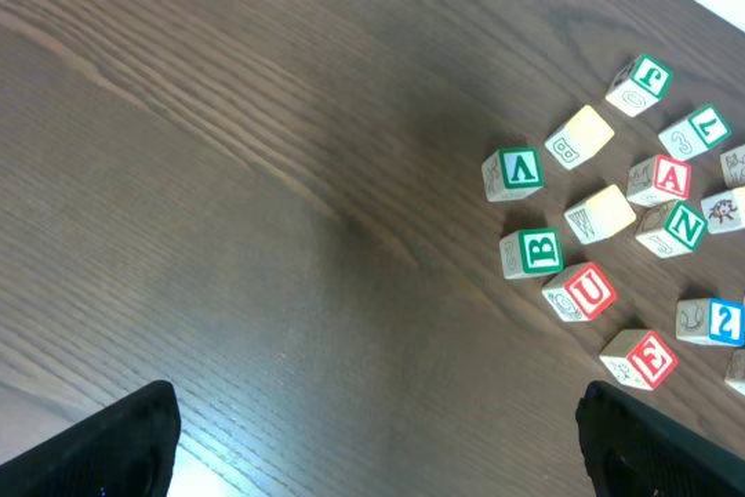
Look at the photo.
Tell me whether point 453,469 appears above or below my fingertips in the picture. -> In the picture, point 453,469 is below the fingertips.
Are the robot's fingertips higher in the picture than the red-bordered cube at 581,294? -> No.
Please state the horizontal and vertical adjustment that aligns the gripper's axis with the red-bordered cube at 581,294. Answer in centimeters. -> The sideways and vertical offset from the gripper's axis to the red-bordered cube at 581,294 is 14.1 centimeters to the right and 9.0 centimeters down.
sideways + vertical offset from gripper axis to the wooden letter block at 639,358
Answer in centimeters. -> In the gripper's own frame, pointing the fingers straight at the wooden letter block at 639,358 calls for a shift of 18.1 centimeters to the right and 12.8 centimeters down.
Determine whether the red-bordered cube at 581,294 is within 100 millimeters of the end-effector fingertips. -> no
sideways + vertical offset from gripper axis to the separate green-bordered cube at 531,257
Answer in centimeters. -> To center the separate green-bordered cube at 531,257 on the tool axis, the gripper moves 10.7 centimeters to the right and 6.6 centimeters down.
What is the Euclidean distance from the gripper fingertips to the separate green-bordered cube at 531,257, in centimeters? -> Right now, the separate green-bordered cube at 531,257 is 23.6 centimeters from the gripper tips.
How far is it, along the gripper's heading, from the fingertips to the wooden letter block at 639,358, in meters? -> Along where the gripper points, the separation between its tips and the wooden letter block at 639,358 is 0.169 meters.
